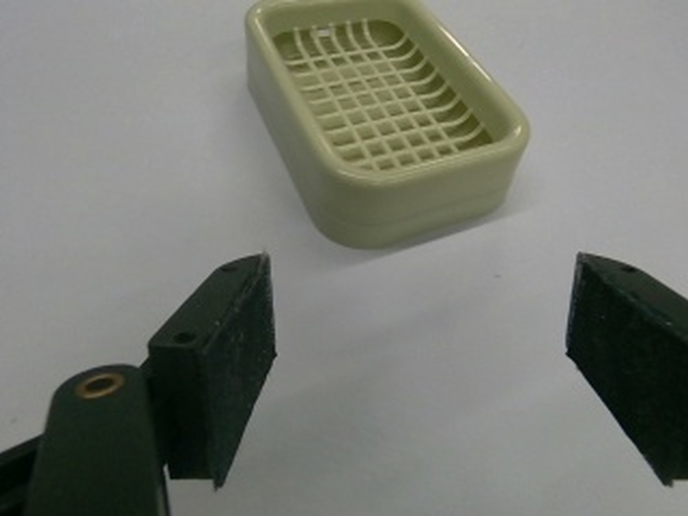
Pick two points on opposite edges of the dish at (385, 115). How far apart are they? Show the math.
True size: about 8.9 cm
Edge pixels: (280, 152), (472, 59)
Size in pixels = sqrt((472 - 280)^2 + (152 - 59)^2) = 213 px
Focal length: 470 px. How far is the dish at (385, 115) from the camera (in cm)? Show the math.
Depth = focal length * true size / size in pixels = 470 * 8.9 / 213 = 19.6 cm
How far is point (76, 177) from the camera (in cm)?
17.7
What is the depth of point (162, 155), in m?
0.188
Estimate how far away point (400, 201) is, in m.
0.158
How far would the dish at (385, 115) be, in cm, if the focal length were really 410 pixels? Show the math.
Depth = focal length * true size / size in pixels = 410 * 8.9 / 213 = 17.1 cm
